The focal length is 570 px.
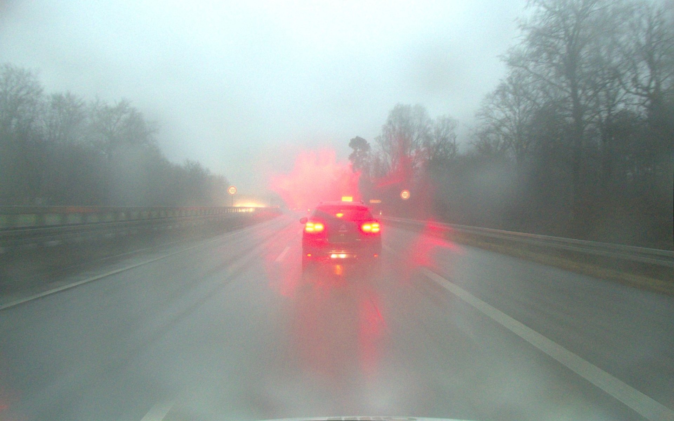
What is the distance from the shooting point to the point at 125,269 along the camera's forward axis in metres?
13.4

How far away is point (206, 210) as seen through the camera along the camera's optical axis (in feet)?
154

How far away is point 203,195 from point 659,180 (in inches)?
1384

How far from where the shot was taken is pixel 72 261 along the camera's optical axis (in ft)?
41.8

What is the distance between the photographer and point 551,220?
27431 millimetres

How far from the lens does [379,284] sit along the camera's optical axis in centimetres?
1161

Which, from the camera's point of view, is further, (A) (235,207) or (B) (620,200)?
(A) (235,207)

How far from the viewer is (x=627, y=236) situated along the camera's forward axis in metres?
19.5

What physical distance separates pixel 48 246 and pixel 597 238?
59.8 feet

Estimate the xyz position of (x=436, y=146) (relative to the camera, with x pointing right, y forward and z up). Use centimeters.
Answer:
(793, 4767, 485)

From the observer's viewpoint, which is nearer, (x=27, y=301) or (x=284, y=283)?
(x=27, y=301)

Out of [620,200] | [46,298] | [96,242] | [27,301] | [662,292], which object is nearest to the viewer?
[27,301]

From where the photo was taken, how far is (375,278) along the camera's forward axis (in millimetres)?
11577

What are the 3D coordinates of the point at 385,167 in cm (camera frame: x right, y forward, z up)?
(366, 4810, 318)

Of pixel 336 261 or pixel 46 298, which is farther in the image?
pixel 336 261

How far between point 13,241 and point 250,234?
1415 inches

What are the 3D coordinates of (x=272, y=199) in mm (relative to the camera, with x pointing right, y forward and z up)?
(-5936, 47825, 587)

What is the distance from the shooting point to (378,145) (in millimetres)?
47986

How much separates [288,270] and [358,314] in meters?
1.64

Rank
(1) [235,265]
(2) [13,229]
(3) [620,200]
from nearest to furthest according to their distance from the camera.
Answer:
(2) [13,229]
(3) [620,200]
(1) [235,265]

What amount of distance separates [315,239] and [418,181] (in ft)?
122

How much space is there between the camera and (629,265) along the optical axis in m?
18.6

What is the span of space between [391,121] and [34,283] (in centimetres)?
3891
